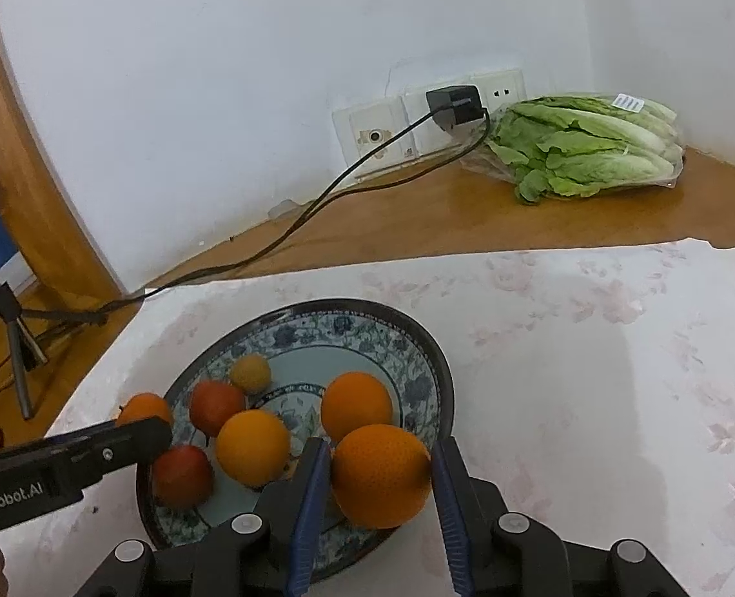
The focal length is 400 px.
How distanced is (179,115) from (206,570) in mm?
459

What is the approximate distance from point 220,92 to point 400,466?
17.22 inches

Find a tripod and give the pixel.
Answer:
(5, 303)

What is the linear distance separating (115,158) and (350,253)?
312 mm

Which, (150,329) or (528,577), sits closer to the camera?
(528,577)

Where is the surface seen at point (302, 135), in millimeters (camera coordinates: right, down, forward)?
(-78, -196, 441)

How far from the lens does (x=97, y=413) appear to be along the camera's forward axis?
10.29 inches

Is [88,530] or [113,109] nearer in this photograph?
[88,530]

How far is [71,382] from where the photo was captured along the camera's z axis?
33.6 cm

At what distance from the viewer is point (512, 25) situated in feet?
1.389

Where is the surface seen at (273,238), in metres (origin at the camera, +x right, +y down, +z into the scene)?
(-0.103, -0.068, 0.426)

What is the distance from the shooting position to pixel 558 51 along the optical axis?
452 mm

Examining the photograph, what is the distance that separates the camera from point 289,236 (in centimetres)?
41.1

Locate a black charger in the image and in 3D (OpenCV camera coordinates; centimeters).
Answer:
[452, 104], at (8.9, -21.4, 39.1)

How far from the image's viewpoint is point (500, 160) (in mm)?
353

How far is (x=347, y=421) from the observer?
0.157 m

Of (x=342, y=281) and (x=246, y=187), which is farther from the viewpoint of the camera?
(x=246, y=187)

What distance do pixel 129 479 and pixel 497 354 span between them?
23.3 cm

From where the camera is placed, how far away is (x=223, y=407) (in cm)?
18.6
